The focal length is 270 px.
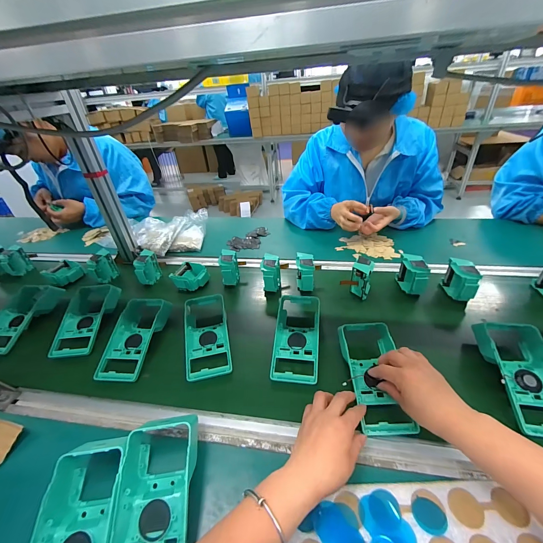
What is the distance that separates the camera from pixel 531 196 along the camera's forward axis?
0.874 metres

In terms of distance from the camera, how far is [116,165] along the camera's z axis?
3.577ft

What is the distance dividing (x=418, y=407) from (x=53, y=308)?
812 mm

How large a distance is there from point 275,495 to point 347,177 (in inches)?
34.70

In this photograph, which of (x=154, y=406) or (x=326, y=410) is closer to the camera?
(x=326, y=410)

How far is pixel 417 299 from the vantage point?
2.057 ft

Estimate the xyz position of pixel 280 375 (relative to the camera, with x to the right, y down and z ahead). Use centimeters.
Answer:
(1.6, 17.8, 46.5)

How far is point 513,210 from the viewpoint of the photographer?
91.0 centimetres

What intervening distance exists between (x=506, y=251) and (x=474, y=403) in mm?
669

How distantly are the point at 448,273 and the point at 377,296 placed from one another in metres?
0.173

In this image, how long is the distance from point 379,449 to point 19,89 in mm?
857

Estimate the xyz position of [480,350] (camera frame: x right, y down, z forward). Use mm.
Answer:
(368, 138, 476)

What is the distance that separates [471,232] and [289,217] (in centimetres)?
64.2

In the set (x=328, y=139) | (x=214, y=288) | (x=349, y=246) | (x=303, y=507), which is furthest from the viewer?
(x=328, y=139)

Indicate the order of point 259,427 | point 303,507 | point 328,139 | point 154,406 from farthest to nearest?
point 328,139 → point 154,406 → point 259,427 → point 303,507

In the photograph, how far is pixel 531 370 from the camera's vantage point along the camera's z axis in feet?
1.444

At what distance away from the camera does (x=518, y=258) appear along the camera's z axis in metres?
0.829

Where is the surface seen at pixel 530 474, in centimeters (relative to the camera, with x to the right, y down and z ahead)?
(25.4, 20.0, 26.6)

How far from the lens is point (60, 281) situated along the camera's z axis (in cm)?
77.9

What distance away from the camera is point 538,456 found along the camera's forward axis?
0.270 metres

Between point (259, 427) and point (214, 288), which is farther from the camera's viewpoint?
point (214, 288)

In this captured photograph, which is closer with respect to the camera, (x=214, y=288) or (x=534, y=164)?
(x=214, y=288)

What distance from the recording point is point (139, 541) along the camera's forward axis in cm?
29.7
